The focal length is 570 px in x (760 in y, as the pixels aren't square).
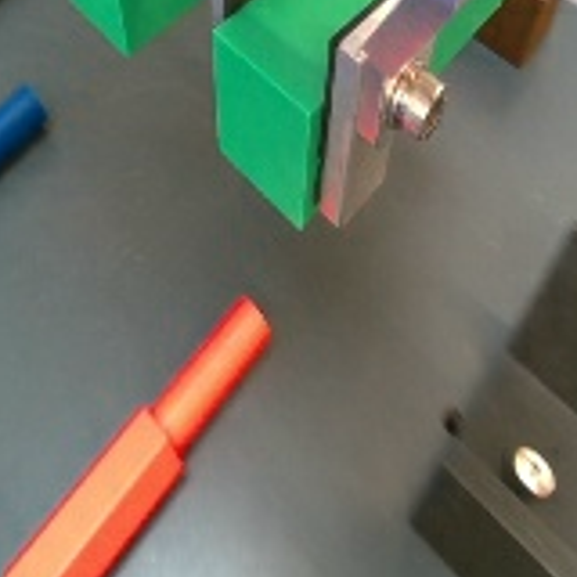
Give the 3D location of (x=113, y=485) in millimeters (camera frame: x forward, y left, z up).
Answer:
(171, 53, -45)

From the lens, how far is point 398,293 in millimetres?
220

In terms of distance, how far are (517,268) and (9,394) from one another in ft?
0.644

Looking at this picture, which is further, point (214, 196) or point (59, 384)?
point (214, 196)

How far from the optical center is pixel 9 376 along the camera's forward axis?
0.206m

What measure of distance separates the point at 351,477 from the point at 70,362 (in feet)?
0.351

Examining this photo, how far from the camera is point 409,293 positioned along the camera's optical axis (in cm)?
22.0

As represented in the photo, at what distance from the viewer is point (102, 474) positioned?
6.78 inches

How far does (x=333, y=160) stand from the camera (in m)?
0.136

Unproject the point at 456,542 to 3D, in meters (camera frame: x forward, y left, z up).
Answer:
(0.168, -0.048, -0.055)

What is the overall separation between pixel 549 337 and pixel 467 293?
0.034m

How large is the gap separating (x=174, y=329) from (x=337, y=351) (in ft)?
0.201

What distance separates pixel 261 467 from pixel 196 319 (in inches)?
1.95

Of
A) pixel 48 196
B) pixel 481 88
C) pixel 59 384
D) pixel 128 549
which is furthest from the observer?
pixel 481 88

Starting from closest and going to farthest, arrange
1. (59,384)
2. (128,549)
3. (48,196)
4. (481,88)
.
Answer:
1. (128,549)
2. (59,384)
3. (48,196)
4. (481,88)

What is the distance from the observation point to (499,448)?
0.191 metres

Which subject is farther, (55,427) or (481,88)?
(481,88)

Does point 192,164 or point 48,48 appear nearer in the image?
point 192,164

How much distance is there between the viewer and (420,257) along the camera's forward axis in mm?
227

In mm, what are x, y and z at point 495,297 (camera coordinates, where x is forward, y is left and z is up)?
(220, -79, -2)

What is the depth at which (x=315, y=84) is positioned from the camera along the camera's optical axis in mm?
131

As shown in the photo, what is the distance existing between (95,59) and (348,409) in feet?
0.575

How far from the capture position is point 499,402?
0.647 ft
